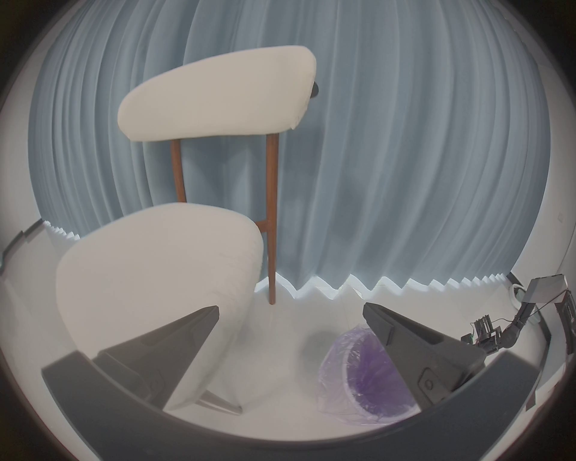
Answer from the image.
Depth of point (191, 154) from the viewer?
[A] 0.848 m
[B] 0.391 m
[B] 0.391 m
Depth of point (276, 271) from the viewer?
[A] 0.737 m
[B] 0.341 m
[A] 0.737 m
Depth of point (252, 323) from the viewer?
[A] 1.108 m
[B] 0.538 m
[B] 0.538 m
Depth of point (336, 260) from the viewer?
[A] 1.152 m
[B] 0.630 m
[B] 0.630 m
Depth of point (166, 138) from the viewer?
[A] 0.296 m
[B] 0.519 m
[A] 0.296 m
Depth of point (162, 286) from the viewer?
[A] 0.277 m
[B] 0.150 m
[B] 0.150 m
